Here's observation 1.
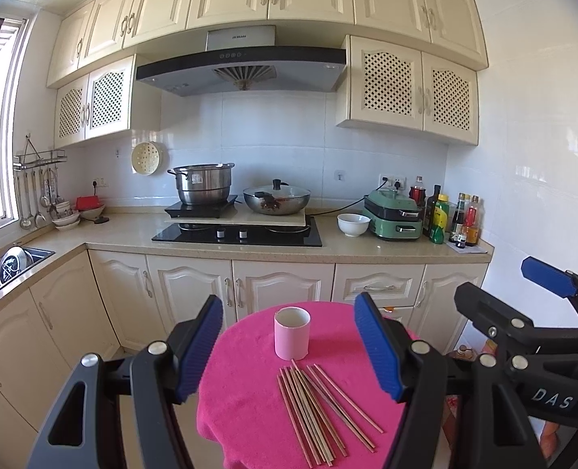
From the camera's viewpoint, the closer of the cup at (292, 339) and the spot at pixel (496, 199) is the cup at (292, 339).
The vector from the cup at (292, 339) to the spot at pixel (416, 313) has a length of 78.4 cm.
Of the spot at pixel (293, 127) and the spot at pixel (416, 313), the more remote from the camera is the spot at pixel (293, 127).
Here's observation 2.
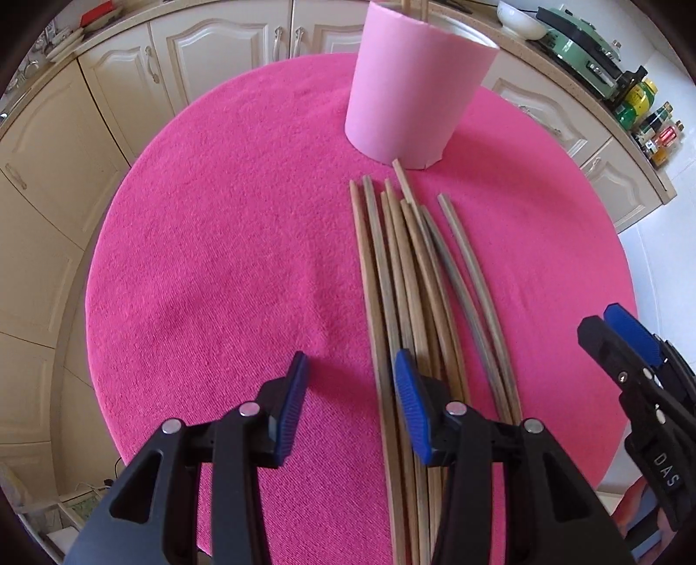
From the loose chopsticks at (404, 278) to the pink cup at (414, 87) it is 10.7 cm.
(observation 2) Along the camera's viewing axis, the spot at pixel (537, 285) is 16.0 cm out.
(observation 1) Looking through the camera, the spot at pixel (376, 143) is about 129.1 cm away.
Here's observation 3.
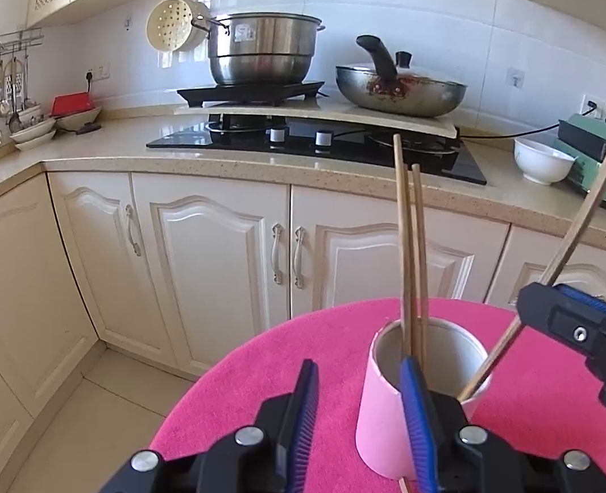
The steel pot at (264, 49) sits 70.1 cm from the camera.
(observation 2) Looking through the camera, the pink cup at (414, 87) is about 11.0 cm away.
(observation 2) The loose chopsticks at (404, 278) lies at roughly 14.0 cm from the camera.
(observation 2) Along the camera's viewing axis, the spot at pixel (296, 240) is 14.0 cm out.
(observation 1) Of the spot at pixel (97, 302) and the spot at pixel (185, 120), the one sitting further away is the spot at pixel (185, 120).
